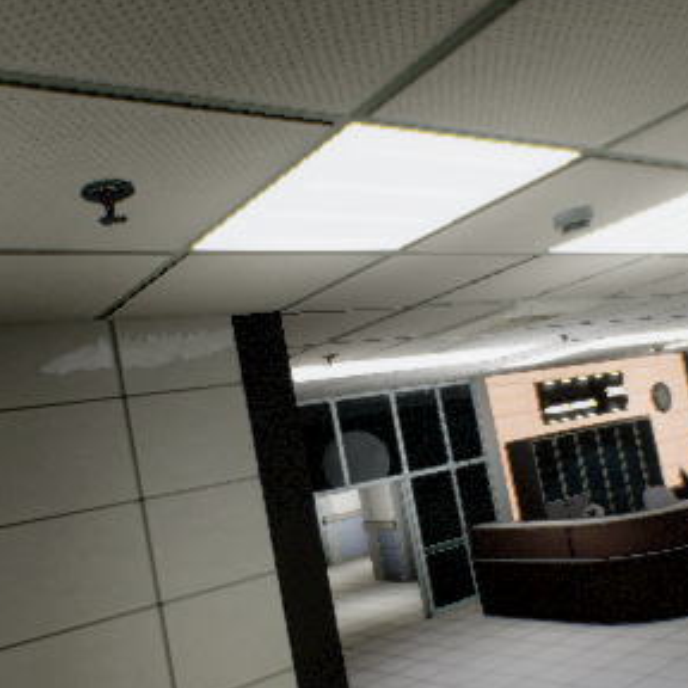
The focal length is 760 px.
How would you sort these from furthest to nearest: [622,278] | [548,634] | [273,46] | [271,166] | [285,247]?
[548,634], [622,278], [285,247], [271,166], [273,46]

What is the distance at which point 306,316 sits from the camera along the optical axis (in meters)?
4.39

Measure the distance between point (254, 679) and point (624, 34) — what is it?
10.2ft

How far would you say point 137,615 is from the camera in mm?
3312

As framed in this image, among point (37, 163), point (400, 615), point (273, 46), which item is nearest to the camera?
point (273, 46)

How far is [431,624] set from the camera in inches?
401

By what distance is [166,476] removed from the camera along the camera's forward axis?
11.7ft

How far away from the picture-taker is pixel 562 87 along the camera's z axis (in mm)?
2041

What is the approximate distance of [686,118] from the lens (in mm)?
2454

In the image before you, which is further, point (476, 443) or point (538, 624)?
point (476, 443)

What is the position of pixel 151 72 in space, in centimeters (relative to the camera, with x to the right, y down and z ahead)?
(-39, -53, 156)

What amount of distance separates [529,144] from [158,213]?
1.15 meters

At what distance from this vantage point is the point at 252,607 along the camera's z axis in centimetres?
365

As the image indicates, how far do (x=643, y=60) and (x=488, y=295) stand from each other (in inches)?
114

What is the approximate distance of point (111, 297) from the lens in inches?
124

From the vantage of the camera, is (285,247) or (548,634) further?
(548,634)

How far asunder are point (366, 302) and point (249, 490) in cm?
126

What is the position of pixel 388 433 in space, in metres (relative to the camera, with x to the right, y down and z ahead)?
(0.61, 1.33, 10.96)

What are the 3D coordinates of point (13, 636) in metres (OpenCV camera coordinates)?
(-1.37, 1.21, 2.99)

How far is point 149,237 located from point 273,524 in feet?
6.01

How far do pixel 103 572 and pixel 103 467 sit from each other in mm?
469

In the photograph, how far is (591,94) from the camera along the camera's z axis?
6.97 ft
